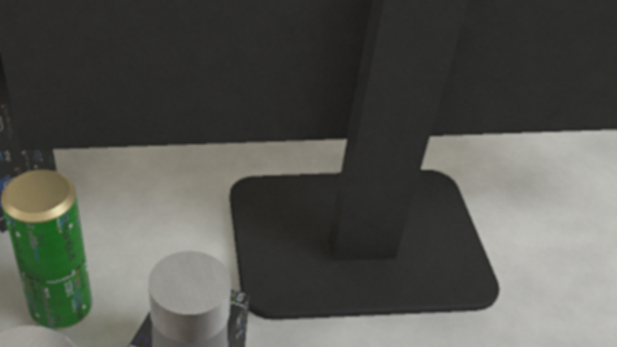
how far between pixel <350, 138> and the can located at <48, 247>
9.5 inches
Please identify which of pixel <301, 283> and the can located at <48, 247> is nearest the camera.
the can located at <48, 247>
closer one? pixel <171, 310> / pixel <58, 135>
pixel <171, 310>
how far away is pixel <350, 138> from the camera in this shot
24.0 inches
